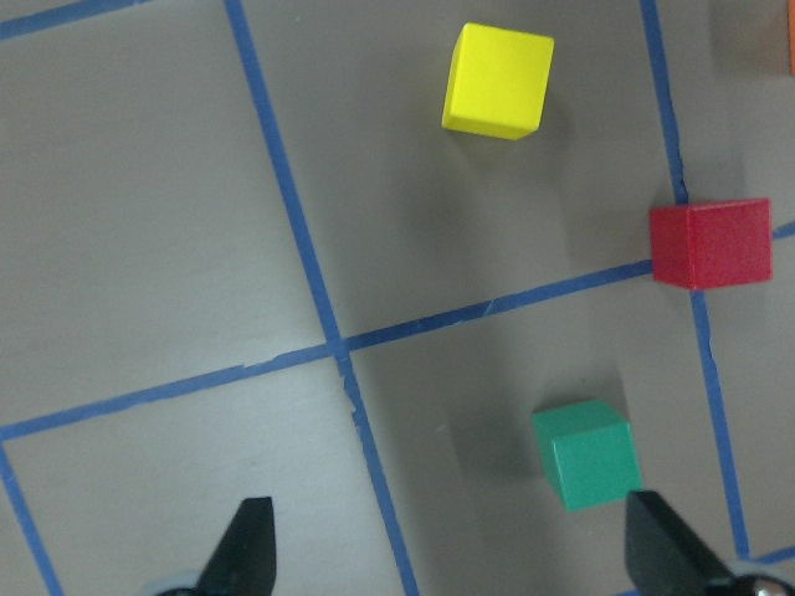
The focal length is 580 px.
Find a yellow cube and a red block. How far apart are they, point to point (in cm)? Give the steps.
Yellow cube: at (501, 67), depth ≈ 31.0 cm
Red block: at (708, 245), depth ≈ 33.1 cm
Gap in the image plane ≈ 15.5 cm
Depth gap = 33.1 - 31.0 = 2.1 cm
Straight-line distance = sqrt(gap in the image plane^2 + depth gap^2) = sqrt(15.5^2 + 2.1^2) = 15.6 cm
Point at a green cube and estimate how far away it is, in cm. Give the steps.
Location: (586, 446)
Edges: (576, 404), (600, 503)
Apparent span = sqrt((600 - 576)^2 + (503 - 404)^2) = 102 px
True span ≈ 6.3 cm
Distance = focal length * true span / apparent span = 580 * 6.3 / 102 = 35.8 cm
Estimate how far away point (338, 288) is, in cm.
37.6
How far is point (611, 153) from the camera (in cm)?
37.0
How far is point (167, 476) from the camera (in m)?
0.392
